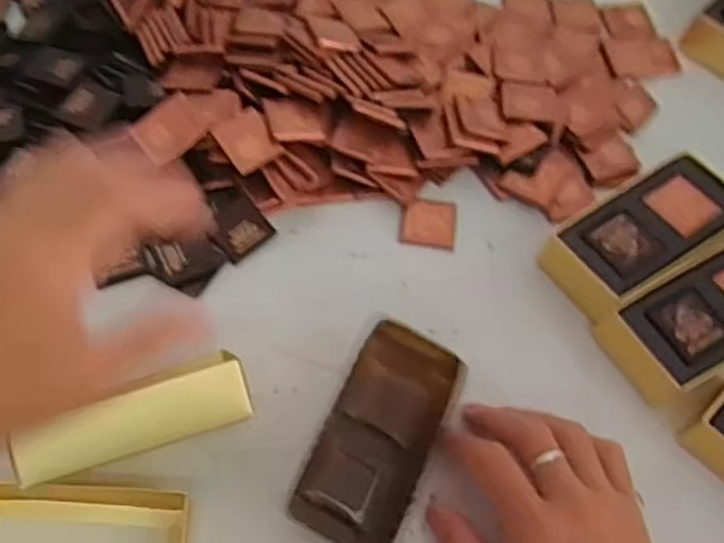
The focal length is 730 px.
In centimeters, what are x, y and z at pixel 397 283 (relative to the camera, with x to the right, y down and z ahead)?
(2.0, 0.8, 44.5)

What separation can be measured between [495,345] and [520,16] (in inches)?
11.04

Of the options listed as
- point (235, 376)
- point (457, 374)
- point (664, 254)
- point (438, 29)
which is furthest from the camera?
point (438, 29)

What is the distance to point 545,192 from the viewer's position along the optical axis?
48.4cm

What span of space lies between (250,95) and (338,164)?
70mm

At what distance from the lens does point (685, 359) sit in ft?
1.34

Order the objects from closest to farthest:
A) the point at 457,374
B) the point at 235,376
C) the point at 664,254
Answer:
1. the point at 235,376
2. the point at 457,374
3. the point at 664,254

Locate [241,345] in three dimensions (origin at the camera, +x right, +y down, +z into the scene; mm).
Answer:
(-70, 43, 406)

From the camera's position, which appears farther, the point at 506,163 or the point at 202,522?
the point at 506,163

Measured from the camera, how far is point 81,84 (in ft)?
1.51

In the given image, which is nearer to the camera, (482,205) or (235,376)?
(235,376)

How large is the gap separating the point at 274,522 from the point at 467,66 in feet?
1.09

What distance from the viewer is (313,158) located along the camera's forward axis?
45.6 cm

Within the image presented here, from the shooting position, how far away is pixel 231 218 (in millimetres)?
444

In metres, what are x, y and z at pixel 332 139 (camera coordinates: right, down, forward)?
(-0.020, -0.082, 0.459)

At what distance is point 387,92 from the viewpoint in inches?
18.71

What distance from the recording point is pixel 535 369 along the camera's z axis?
422 millimetres

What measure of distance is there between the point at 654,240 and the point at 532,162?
0.09 metres

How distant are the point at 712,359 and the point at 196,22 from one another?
375 millimetres

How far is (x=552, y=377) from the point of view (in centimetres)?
42.1

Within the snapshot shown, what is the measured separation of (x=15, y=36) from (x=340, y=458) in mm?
386

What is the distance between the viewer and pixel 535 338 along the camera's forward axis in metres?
0.43

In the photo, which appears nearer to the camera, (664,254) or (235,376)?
(235,376)
